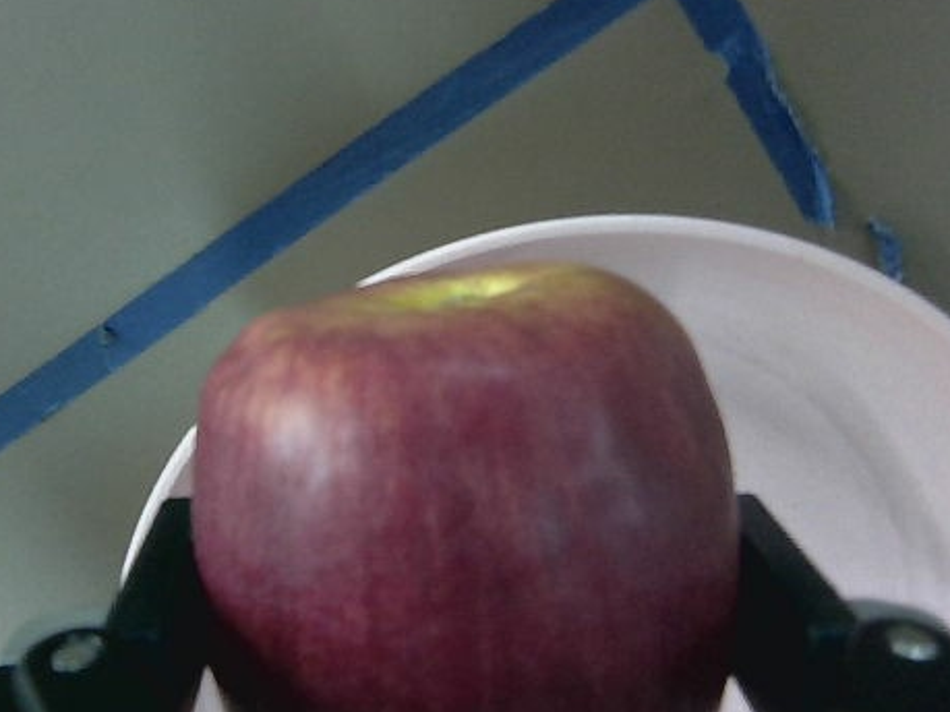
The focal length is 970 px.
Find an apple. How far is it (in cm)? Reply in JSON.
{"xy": [466, 537], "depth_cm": 10.7}
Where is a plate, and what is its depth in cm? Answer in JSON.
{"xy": [880, 433], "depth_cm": 19.4}
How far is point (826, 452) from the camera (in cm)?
19.9
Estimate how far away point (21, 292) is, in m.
0.200
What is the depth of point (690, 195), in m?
0.193
